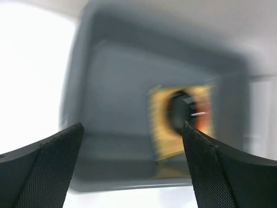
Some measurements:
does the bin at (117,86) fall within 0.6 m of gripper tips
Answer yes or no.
Yes.
